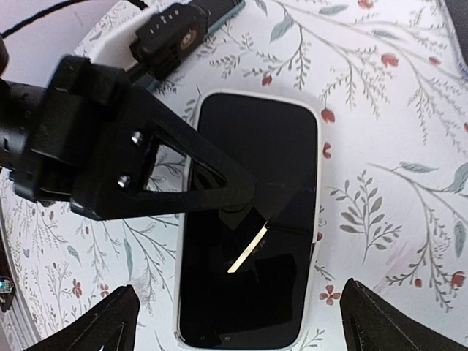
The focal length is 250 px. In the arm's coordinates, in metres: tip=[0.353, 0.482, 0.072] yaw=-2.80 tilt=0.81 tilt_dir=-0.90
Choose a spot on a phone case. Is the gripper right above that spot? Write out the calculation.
Phone case: pixel (306, 317)
Going straight down, the gripper lands at: (258, 290)
Error right in the picture ≈ 0.024 m
Error up in the picture ≈ -0.019 m
Picture right, in the arm's axes = (cos(yaw), sin(yaw)) = (cos(-2.80), sin(-2.80)) = (-0.942, -0.335)
Picture up, in the arm's axes = (-sin(yaw), cos(yaw)) = (0.335, -0.942)
Move = error right × picture right + error up × picture up = 0.024 × (-0.942, -0.335) + (-0.019) × (0.335, -0.942) = (-0.029, 0.010) m
New position = tip + move = (0.353, 0.482) + (-0.029, 0.010) = (0.324, 0.492) m
Distance to move = √((-0.029)² + 0.010²) = 0.031 m
Lined up (within 0.02 m)? 0.031 ≥ 0.02, so no
